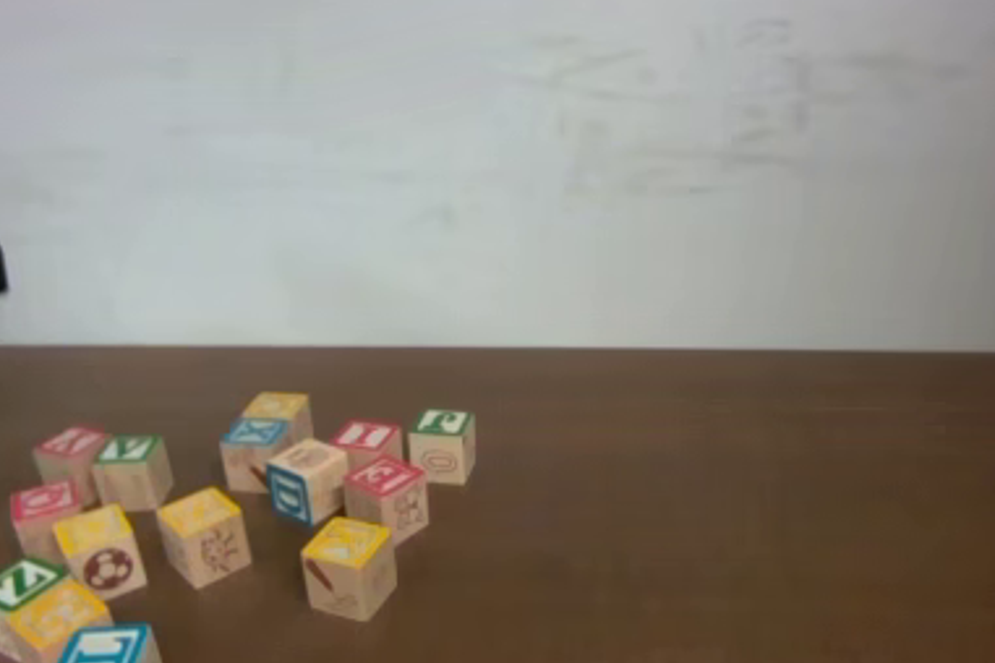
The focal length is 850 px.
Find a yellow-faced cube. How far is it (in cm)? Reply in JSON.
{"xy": [205, 536], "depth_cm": 38.6}
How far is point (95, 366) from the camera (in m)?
0.632
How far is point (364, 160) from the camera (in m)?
0.575
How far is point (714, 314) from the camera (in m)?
0.605
